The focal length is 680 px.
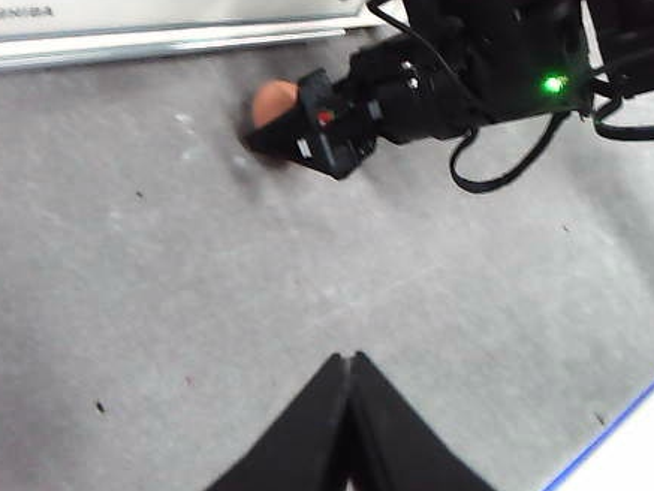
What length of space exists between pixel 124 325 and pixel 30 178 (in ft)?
0.313

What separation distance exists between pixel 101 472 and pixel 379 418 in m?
0.249

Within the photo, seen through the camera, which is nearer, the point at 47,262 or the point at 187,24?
the point at 47,262

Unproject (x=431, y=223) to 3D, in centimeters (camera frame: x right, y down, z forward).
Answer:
(7.6, -1.6, 48.8)

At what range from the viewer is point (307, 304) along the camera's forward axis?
15.79 inches

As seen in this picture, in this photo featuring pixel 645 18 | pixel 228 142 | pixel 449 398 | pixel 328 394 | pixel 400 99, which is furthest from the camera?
pixel 228 142

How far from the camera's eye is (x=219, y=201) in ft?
1.353

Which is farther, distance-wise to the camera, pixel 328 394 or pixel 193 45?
pixel 193 45

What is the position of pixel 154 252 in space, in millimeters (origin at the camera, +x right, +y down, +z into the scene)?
(-94, 3, 375)

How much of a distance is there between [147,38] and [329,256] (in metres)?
0.174

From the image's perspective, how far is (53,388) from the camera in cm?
31.6

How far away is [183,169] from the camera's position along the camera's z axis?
41.2 cm

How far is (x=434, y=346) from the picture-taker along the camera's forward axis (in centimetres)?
42.8

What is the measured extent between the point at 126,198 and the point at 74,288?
64mm

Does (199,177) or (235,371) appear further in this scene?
(199,177)

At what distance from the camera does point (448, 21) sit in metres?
0.333

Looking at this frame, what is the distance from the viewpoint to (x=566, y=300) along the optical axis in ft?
1.672

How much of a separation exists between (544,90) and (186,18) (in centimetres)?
22.3

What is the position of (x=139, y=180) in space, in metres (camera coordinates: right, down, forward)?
(-0.108, -0.038, 0.394)

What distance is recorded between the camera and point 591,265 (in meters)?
0.547

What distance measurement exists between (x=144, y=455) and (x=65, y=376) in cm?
5.1

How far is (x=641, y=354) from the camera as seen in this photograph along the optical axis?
0.515 metres

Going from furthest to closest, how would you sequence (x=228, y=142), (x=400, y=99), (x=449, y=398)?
(x=228, y=142) > (x=449, y=398) > (x=400, y=99)
